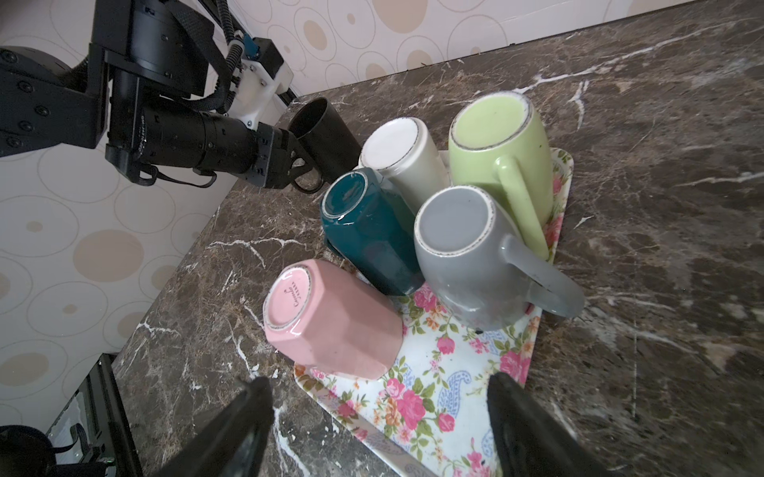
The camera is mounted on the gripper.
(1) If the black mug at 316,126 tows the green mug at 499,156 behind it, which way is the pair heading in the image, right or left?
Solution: left
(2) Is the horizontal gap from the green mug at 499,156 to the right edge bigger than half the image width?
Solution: no
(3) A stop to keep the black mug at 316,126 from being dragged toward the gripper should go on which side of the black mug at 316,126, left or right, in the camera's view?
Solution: right
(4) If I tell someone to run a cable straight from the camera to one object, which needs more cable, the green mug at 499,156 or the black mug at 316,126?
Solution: the black mug
